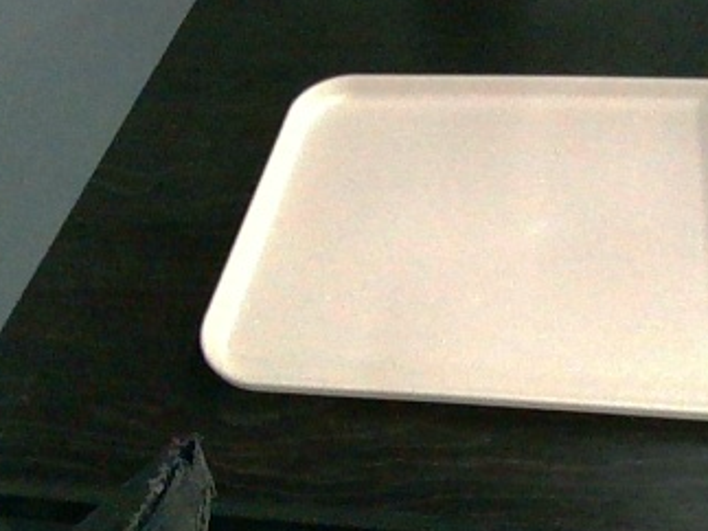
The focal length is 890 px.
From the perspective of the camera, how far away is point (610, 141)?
0.47 meters

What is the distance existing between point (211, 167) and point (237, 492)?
8.22 inches

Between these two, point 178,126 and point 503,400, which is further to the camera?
point 178,126

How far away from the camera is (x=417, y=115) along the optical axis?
516 millimetres

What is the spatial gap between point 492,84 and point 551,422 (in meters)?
0.23

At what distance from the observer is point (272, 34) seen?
1.971 feet

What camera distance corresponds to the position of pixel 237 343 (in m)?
0.43

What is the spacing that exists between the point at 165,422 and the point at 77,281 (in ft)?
0.36

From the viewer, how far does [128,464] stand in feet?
1.31

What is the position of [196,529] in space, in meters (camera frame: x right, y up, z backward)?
(-0.017, -0.029, -0.100)

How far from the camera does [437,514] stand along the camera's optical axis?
0.35 m

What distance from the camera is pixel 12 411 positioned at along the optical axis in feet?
1.42

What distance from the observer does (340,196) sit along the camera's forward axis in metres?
0.48

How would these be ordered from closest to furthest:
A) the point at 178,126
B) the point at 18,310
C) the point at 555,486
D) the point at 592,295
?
the point at 555,486 < the point at 592,295 < the point at 18,310 < the point at 178,126

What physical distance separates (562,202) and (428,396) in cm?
13.6

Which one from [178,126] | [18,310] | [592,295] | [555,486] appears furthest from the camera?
[178,126]

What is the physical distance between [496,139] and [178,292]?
19.0 cm

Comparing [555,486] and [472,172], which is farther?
[472,172]

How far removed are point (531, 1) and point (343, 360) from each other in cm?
30.4

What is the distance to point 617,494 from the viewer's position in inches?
13.49

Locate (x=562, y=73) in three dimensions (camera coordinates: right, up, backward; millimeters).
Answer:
(126, 117, -520)

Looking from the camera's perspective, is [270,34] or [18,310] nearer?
[18,310]

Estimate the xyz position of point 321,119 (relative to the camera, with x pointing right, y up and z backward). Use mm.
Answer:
(-18, 87, -528)
